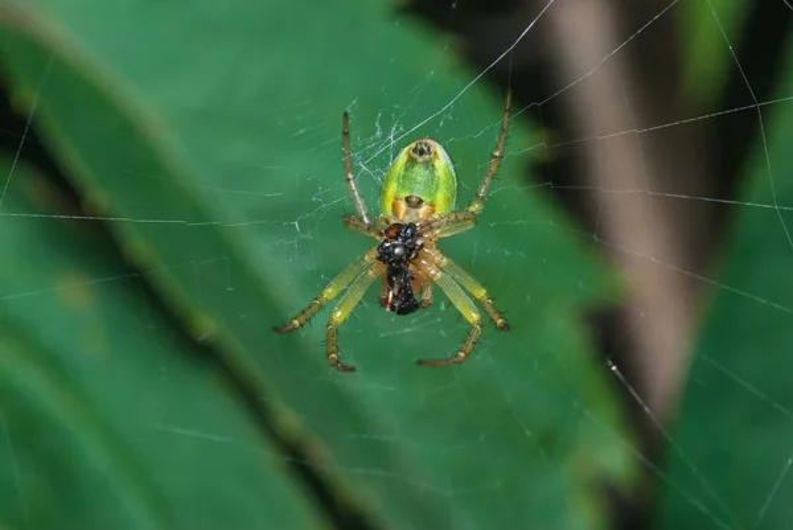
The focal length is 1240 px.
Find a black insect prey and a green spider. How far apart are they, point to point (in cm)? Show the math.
Black insect prey: pixel (399, 266), depth: about 5.9 cm
Green spider: pixel (411, 245), depth: about 5.9 cm
Offset across the image: about 0.1 cm
Depth offset = 5.9 - 5.9 = 0.0 cm
Distance = sqrt(offset across the image^2 + depth offset^2) = sqrt(0.1^2 + 0.0^2) = 0.1 cm
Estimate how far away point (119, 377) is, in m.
0.057
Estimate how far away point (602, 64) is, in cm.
6.1
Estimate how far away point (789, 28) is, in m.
0.055
